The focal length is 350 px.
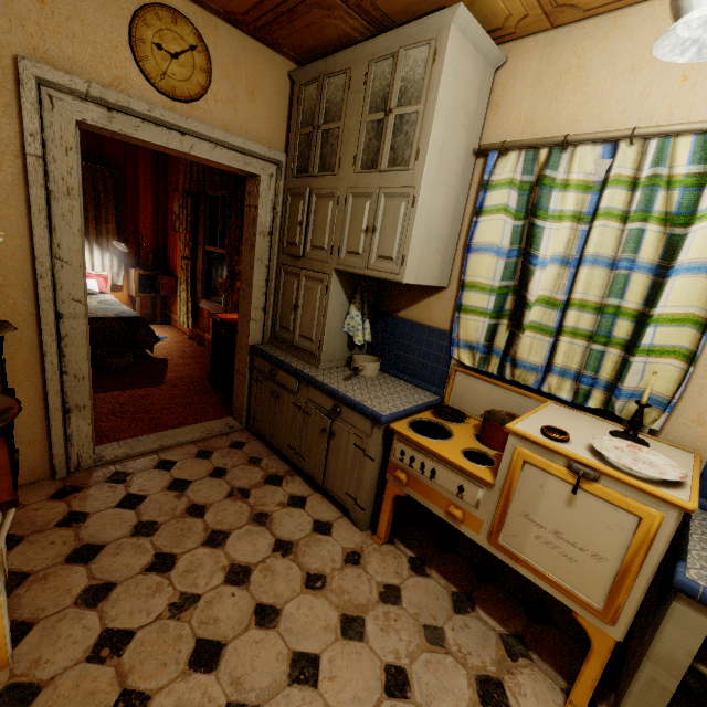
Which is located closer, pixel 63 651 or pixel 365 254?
pixel 63 651

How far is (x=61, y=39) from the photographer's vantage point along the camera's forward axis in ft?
5.75

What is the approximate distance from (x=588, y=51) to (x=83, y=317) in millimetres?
3092

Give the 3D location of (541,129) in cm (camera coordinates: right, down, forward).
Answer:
(102, -121, 191)

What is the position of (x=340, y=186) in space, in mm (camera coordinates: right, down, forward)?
(-83, -1093, 2309)

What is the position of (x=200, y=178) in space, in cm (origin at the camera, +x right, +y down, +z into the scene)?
(-192, -220, 443)

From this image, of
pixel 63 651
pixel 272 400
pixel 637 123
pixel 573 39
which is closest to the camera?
pixel 63 651

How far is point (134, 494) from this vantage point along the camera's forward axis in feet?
7.37

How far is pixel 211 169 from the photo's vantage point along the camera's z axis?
418 cm

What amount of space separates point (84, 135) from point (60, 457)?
5.07 metres

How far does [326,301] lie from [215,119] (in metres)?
1.38

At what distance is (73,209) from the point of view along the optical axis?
77.5 inches

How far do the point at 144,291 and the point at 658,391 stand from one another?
652 cm

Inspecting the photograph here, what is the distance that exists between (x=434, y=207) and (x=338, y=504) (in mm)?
2004

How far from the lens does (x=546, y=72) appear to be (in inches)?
73.6

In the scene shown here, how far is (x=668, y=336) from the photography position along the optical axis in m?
1.53

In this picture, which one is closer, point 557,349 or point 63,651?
point 63,651

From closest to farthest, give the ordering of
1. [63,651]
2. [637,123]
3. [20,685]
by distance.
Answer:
[20,685], [63,651], [637,123]

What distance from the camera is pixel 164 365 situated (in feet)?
14.4

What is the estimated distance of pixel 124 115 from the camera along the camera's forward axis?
2.00m

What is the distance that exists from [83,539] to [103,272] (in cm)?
490

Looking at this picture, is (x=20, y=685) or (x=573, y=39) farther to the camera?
(x=573, y=39)

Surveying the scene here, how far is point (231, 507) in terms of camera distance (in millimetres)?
2262
